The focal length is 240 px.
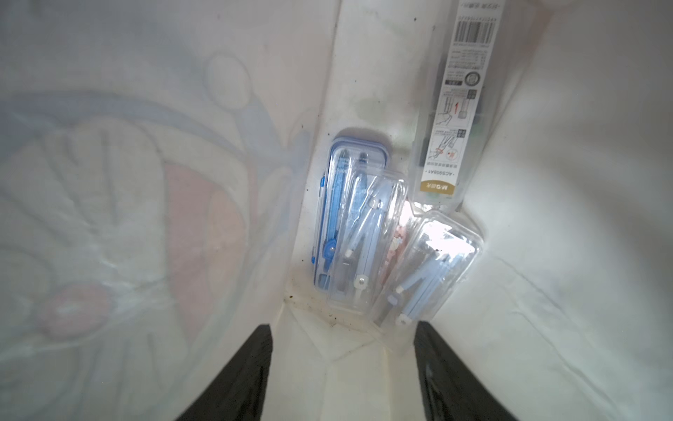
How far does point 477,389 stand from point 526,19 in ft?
0.685

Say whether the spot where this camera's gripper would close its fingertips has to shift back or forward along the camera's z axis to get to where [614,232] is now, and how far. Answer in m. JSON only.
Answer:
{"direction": "forward", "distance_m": 0.050}

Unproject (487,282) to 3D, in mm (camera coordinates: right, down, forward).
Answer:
(126, 58, 197)

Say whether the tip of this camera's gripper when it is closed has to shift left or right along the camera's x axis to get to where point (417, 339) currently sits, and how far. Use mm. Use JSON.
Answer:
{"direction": "right", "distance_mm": 35}

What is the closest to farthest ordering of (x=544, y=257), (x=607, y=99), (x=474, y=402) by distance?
(x=474, y=402) → (x=607, y=99) → (x=544, y=257)

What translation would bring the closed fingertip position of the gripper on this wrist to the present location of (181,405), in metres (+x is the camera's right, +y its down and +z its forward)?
(-0.125, 0.097, 0.094)

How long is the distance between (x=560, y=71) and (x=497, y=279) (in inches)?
5.63

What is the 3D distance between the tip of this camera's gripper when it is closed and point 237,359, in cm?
3.8

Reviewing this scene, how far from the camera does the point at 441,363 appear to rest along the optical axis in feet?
0.253

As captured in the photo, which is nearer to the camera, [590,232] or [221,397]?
[221,397]

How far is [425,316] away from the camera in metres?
0.235

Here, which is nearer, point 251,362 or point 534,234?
point 251,362

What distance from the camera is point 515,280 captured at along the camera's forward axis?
0.184 meters

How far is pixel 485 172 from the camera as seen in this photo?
7.22 inches

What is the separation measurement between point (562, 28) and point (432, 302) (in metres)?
0.213

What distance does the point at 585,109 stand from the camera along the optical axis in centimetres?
14.6

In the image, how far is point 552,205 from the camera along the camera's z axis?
163 millimetres

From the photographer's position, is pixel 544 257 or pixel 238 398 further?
pixel 544 257

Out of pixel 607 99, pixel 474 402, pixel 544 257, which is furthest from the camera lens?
pixel 544 257

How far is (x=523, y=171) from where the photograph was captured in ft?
0.559

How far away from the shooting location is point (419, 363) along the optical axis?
0.334 ft

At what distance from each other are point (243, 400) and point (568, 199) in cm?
21.2

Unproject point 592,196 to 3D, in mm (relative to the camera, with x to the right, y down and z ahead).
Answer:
(163, -7, 150)

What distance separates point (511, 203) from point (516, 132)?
0.048 metres

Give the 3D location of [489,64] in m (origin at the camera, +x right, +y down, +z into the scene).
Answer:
(0.111, -0.097, 0.170)

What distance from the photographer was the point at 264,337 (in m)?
0.090

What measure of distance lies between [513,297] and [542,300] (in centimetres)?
1.8
